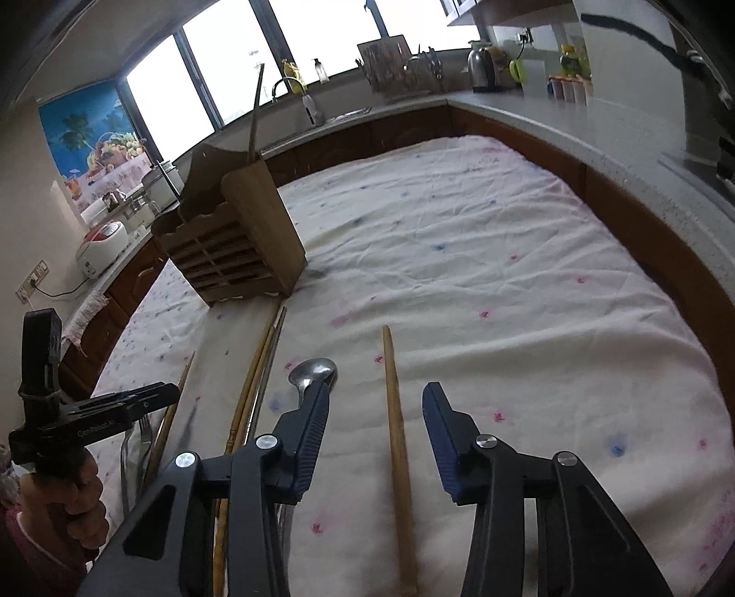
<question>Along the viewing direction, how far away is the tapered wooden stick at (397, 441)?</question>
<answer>The depth is 15.0 centimeters.</answer>
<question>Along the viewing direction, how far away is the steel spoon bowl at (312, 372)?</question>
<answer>The depth is 20.0 centimeters.</answer>
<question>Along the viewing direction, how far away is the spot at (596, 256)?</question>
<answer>The depth is 18.7 centimeters.</answer>
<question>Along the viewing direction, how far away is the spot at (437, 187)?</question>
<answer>The depth is 35.9 centimeters.</answer>
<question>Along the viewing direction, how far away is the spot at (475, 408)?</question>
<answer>The depth is 14.9 centimeters.</answer>
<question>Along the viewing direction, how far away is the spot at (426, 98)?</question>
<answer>The depth is 103.0 centimeters.</answer>
